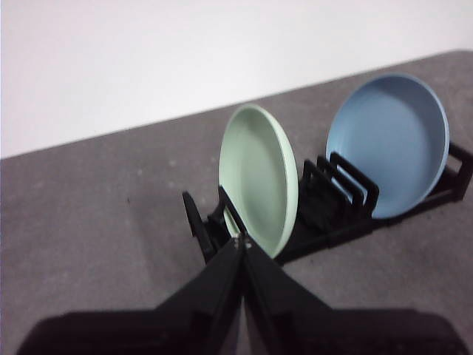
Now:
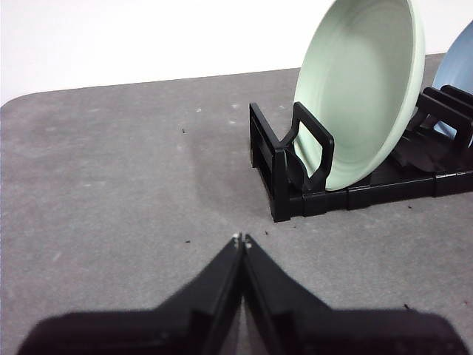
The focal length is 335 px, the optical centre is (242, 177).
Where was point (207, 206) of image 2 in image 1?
[158, 286]
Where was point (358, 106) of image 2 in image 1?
[264, 192]
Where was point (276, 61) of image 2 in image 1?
[205, 102]
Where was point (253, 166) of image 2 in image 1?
[193, 235]
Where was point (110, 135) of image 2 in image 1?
[61, 216]
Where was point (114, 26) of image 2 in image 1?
[45, 95]
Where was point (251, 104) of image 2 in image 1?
[183, 191]
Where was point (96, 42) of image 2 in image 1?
[29, 112]
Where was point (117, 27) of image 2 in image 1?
[47, 96]
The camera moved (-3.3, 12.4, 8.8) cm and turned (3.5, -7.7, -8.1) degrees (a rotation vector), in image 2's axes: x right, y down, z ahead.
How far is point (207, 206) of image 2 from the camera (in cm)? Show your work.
In image 1: (158, 286)
Lens distortion: small
With the camera's turn undone = (158, 286) rotated by (-3.5, 7.7, 8.1) degrees = (187, 296)
Parallax in y = 296 - 206 = 90 px
Pixels from centre = 296 - 177 = 119 px
Depth = (focal length × move down - pixels from centre × move ahead) / parallax = (335 × 12.4 - 119 × 8.8) / 90 = (4154 - 1047.2) / 90 = 3106.8 / 90 = 34.5 cm
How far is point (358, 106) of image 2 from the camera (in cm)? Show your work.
In image 1: (264, 192)
Lens distortion: small
With the camera's turn undone = (264, 192) rotated by (-3.5, 7.7, 8.1) degrees = (306, 219)
Parallax in y = 219 - 106 = 113 px
Pixels from centre = 219 - 177 = 42 px
Depth = (focal length × move down - pixels from centre × move ahead) / parallax = (335 × 12.4 - 42 × 8.8) / 113 = (4154 - 369.6) / 113 = 3784.4 / 113 = 33.5 cm
